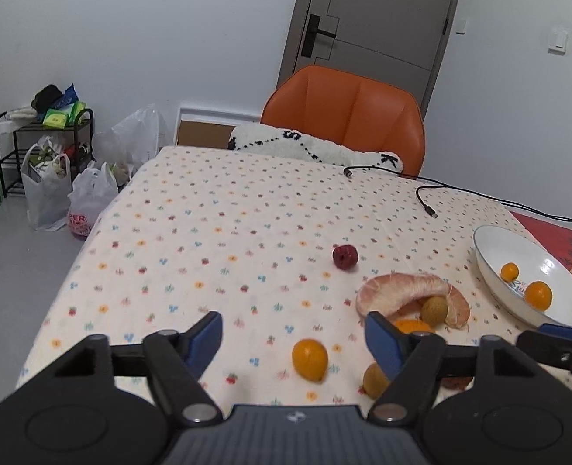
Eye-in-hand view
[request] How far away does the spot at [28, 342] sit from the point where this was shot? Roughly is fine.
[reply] 84 cm
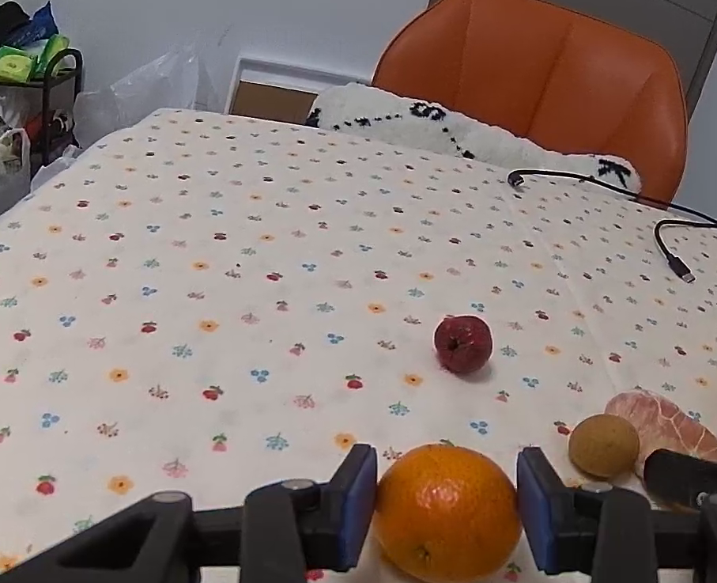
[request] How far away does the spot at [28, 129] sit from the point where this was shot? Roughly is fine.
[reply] 145 cm
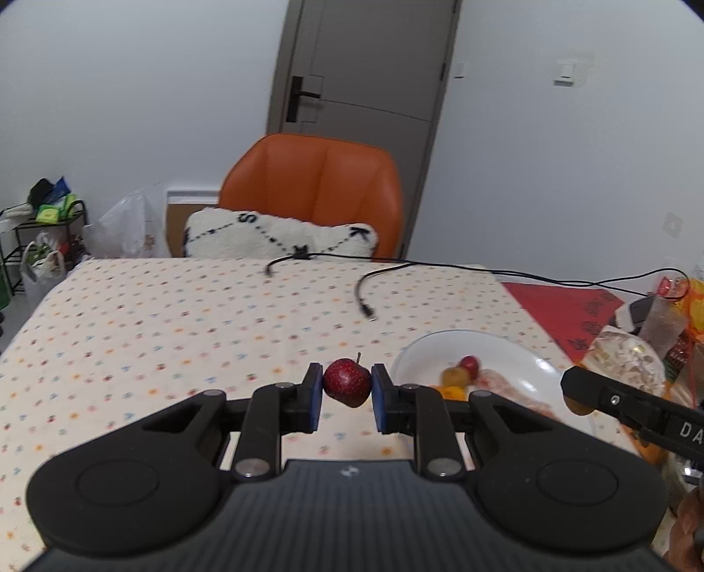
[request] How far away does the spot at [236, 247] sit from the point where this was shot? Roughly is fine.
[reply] 71 cm
